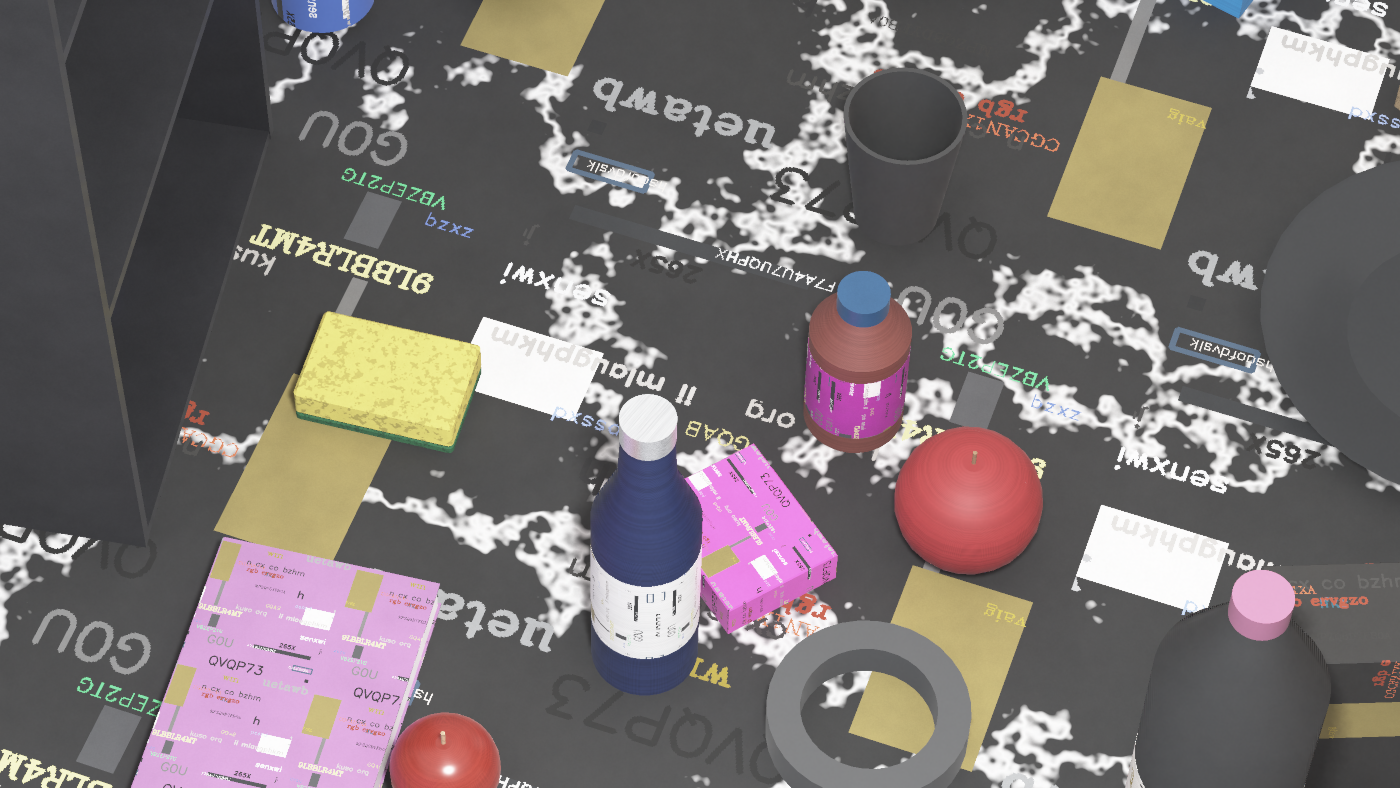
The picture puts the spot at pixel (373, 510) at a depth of 2.26 meters.
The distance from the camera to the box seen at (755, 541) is 2.22 meters.
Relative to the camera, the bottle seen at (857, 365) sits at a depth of 2.21 meters.
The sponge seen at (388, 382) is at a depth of 2.27 meters.
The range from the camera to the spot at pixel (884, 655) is 2.18 meters.
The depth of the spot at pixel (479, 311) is 2.34 meters.
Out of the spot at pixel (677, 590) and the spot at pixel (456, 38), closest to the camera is the spot at pixel (677, 590).
